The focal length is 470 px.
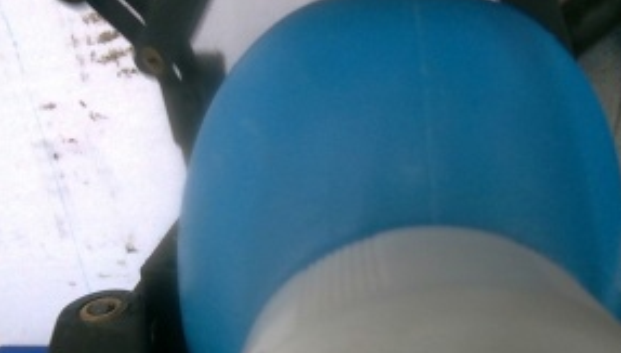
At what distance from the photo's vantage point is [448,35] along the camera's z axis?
79 mm

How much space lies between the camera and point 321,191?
0.074m

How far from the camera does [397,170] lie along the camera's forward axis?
2.86 inches

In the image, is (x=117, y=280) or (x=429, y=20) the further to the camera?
(x=117, y=280)

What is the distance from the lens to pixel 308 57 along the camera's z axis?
81 mm

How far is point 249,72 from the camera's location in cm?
8.6

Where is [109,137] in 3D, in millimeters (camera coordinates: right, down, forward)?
(-125, -24, 294)

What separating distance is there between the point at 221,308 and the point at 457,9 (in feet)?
0.213

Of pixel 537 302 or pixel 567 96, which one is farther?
pixel 567 96

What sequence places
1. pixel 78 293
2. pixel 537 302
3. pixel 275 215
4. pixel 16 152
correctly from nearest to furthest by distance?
pixel 537 302 → pixel 275 215 → pixel 16 152 → pixel 78 293

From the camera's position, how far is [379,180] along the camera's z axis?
0.238ft

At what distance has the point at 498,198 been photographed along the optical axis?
0.071m

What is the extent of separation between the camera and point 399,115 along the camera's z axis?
0.075 m

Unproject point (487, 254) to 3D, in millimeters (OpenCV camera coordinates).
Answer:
(24, 10, 62)

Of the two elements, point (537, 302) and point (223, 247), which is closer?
point (537, 302)

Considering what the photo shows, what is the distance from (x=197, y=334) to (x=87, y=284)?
286 mm

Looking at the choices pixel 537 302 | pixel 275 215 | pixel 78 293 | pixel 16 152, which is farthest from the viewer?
pixel 78 293

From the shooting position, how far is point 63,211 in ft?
1.029

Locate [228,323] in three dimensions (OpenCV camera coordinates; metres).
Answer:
(-0.014, 0.025, 0.077)

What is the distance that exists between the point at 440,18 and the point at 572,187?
0.115ft

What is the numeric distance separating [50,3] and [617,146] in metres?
0.403
